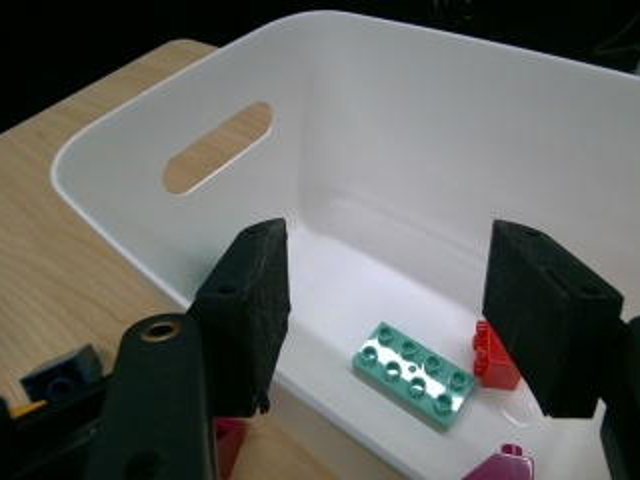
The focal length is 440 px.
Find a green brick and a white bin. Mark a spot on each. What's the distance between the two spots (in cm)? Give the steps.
Green brick: at (427, 385), depth ≈ 24.2 cm
White bin: at (443, 133), depth ≈ 25.7 cm
Gap across the image ≈ 14.5 cm
Depth gap = 25.7 - 24.2 = 1.5 cm
Distance = sqrt(gap across the image^2 + depth gap^2) = sqrt(14.5^2 + 1.5^2) = 14.6 cm
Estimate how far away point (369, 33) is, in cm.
24.4
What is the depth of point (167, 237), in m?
0.246
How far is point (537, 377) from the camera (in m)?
0.080
